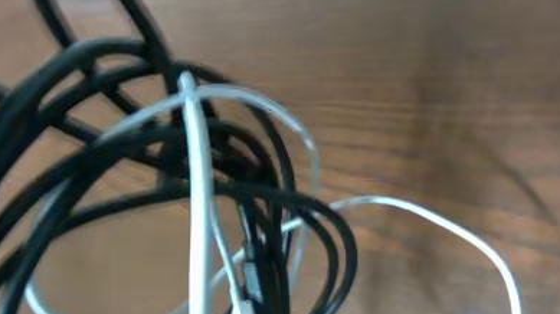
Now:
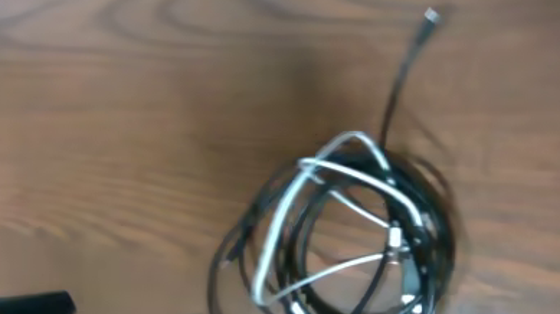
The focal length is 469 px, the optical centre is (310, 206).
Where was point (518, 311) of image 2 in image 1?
out of view
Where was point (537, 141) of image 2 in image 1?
out of view
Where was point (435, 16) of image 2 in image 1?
out of view
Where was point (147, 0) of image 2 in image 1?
out of view
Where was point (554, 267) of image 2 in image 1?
out of view
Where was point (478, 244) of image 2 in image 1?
out of view
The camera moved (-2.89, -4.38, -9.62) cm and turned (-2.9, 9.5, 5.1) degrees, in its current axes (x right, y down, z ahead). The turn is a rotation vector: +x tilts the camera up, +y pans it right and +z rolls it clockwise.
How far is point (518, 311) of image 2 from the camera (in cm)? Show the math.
Match in image 1: out of view, so can't triangulate
Estimated depth ≈ 31.7 cm
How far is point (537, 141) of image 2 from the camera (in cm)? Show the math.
Match in image 1: out of view, so can't triangulate
Estimated depth ≈ 32.4 cm
